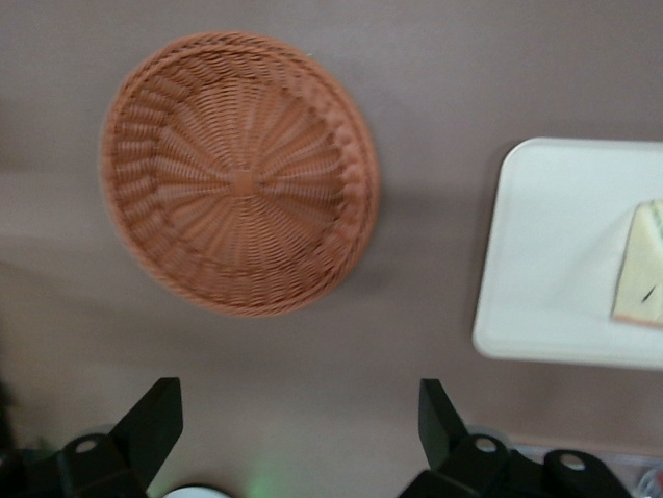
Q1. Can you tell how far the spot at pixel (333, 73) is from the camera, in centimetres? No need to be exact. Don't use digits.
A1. Forty-three centimetres.

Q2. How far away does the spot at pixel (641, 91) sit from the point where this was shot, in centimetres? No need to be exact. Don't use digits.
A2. Forty-one centimetres.

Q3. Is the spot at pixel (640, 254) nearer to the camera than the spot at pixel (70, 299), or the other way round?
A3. The spot at pixel (640, 254).

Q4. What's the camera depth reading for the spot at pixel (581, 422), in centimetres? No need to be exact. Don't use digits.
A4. Fifty-four centimetres.

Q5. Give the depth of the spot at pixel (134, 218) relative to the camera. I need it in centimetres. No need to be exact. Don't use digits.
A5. Forty-five centimetres.

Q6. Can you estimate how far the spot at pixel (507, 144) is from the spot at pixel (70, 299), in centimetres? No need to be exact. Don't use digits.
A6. Fifty-eight centimetres.

